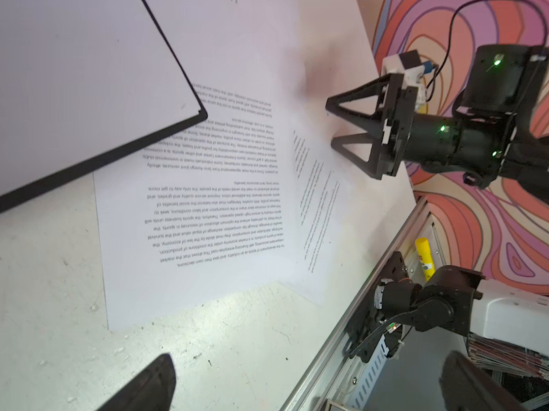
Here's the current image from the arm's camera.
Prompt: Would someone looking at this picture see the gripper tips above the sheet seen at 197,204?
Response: No.

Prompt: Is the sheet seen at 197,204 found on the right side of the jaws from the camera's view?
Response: No.

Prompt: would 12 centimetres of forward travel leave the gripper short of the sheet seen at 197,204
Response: Yes.

